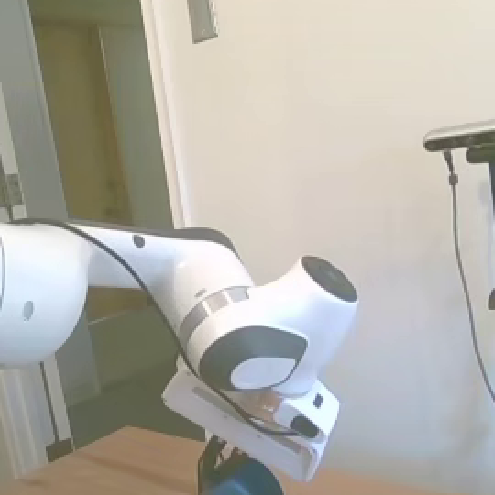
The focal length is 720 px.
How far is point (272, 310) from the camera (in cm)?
67.1
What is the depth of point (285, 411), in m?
0.768
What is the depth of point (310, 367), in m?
0.736
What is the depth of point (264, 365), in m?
0.675
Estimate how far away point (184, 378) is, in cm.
82.1
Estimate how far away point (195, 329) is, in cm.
67.1
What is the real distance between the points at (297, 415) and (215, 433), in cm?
12.8
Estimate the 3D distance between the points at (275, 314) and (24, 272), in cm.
25.4
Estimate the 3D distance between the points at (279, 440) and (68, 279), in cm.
37.5
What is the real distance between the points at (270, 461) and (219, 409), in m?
0.085
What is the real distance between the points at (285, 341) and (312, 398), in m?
0.139
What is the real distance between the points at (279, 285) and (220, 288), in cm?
5.6
